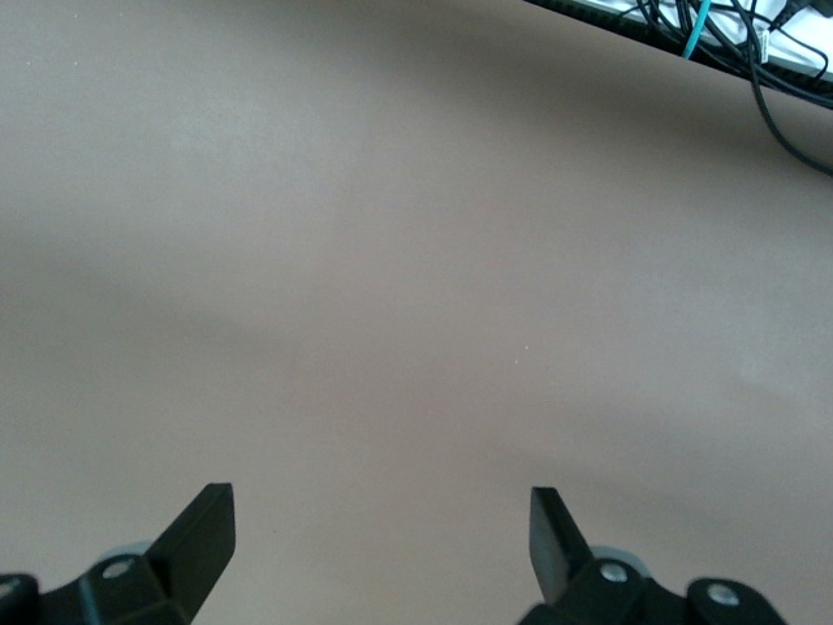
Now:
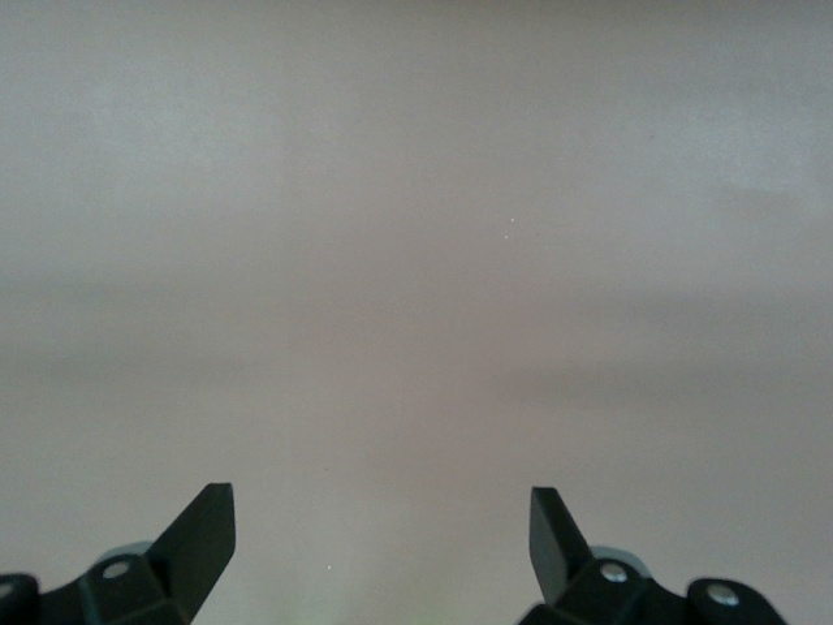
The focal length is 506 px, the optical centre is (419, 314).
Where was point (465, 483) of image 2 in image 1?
[408, 588]
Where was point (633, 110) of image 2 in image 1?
[665, 281]
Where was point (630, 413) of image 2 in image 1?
hidden
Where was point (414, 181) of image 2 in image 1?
[446, 285]
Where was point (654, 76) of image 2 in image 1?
[691, 257]
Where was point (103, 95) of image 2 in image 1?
[189, 125]
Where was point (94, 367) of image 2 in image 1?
[88, 364]
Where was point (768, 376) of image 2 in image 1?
[733, 571]
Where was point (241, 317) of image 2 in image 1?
[244, 359]
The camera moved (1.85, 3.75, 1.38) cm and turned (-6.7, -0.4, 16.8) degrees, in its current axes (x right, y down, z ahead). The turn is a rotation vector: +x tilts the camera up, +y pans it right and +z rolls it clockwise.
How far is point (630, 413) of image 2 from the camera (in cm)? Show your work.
Same point in image 1: hidden, so can't triangulate
Depth by eye ≈ 58.4 cm
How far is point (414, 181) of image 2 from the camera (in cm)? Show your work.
Same point in image 1: (446, 285)
Lens distortion: small
Corrected for the turn = (446, 285) rotated by (6.7, 0.4, -16.8) degrees = (432, 219)
Shift in y = 219 - 181 = 38 px
Pixels from centre = 219 - 314 = -95 px
Depth = (focal length * move down - pixels from centre * move ahead) / shift = (506 * 3.75 - (-95) * 1.38) / 38 = (1897.5 - (-131.1)) / 38 = 2028.6 / 38 = 53.4 cm
